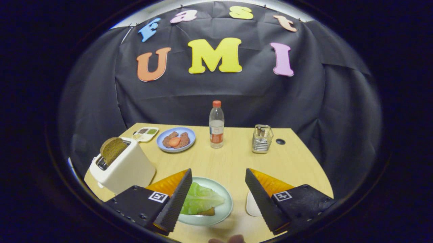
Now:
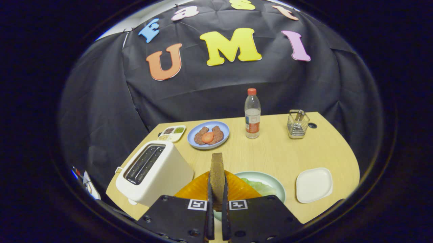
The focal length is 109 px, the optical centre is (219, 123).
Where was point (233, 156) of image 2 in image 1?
[193, 162]
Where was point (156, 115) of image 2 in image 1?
[136, 114]
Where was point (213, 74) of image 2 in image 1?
[192, 81]
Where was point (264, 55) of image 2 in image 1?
[244, 68]
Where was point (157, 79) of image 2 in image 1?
[142, 79]
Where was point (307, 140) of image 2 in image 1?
[270, 156]
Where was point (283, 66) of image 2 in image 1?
[262, 80]
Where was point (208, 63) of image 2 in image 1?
[190, 71]
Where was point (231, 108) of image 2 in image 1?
[204, 116]
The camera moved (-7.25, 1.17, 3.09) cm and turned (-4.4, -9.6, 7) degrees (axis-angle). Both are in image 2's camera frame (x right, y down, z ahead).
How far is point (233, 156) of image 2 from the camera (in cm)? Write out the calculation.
In image 1: (193, 162)
Lens distortion: too large to triangulate
Depth by eye ≈ 40.1 cm
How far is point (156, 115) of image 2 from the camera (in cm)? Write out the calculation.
In image 1: (136, 114)
Lens distortion: too large to triangulate
Depth by eye ≈ 85.0 cm
